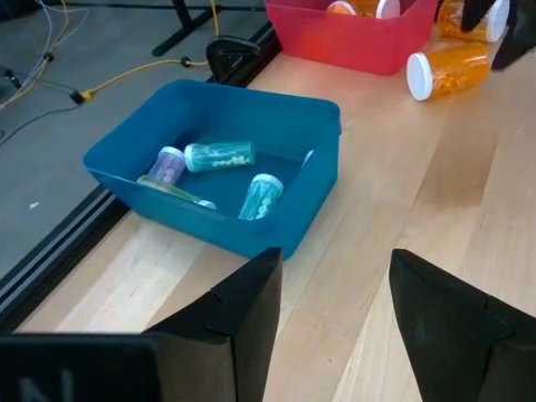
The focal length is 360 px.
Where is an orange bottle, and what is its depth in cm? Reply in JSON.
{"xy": [451, 68], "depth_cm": 34.9}
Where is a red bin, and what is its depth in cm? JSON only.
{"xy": [364, 44], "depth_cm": 40.1}
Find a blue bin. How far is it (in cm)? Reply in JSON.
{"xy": [195, 112], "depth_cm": 36.5}
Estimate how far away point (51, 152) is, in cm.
206.1
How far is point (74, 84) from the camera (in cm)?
260.7
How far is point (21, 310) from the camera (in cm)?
28.2
